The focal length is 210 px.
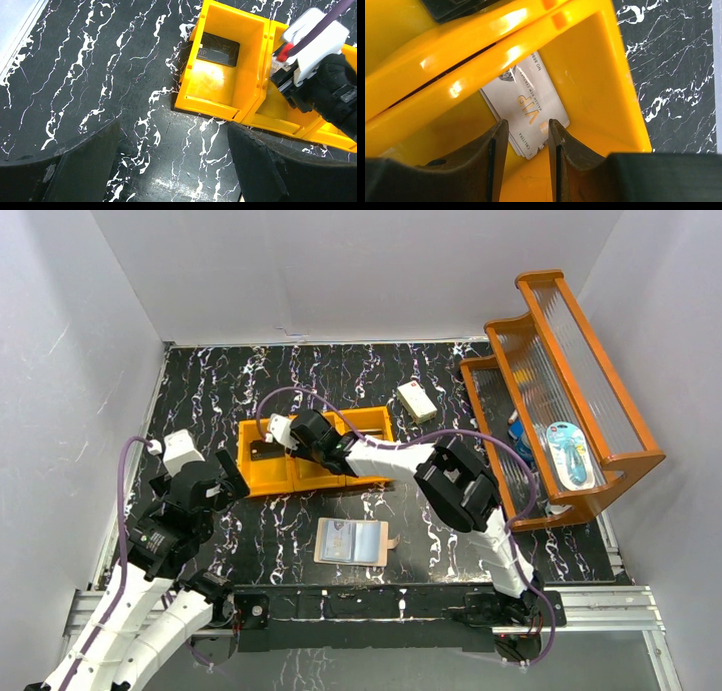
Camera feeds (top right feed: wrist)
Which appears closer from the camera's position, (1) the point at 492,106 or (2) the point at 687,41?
(1) the point at 492,106

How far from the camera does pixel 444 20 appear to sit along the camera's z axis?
133mm

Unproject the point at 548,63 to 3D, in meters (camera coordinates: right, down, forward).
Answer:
(0.004, -0.030, 0.172)

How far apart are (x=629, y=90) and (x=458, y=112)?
115 millimetres

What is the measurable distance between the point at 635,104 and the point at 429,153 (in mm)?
140

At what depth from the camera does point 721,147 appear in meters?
0.451

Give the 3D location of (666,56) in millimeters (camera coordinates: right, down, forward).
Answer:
(163, -59, 285)

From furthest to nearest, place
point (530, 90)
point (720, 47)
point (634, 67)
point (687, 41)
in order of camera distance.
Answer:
point (720, 47) > point (687, 41) > point (634, 67) > point (530, 90)

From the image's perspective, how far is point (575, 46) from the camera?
0.438 feet

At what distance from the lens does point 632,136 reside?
14.6cm

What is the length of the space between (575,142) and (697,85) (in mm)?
346

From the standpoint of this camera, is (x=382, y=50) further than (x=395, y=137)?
Yes

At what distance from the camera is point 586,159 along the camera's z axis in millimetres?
76

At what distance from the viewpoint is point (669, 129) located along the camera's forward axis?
32.3 centimetres

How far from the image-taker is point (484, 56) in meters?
0.077

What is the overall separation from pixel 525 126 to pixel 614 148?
0.072m

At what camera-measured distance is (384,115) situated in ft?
0.213

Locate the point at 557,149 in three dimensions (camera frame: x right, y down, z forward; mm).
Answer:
(6, 21, 96)

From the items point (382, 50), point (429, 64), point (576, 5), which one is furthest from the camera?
point (382, 50)

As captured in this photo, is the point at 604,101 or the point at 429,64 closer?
the point at 429,64

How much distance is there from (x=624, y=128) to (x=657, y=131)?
0.191 m

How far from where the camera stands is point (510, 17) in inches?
3.14

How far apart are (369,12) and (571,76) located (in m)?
0.129
